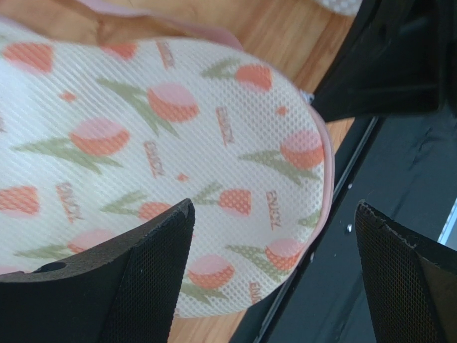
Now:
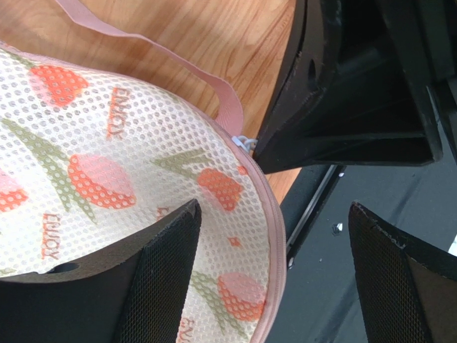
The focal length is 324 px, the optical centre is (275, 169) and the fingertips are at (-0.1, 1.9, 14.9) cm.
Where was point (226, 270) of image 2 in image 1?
[273, 238]
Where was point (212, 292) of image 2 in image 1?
[261, 260]
